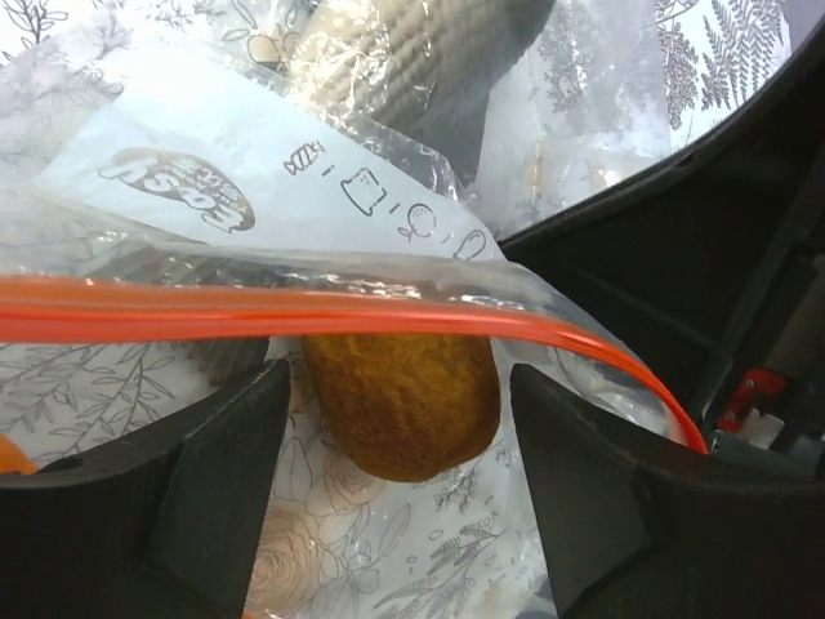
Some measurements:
How far away is the brown toy food near 401,413 from the hand's fingertips? Tell me briefly.
Roughly 22mm.

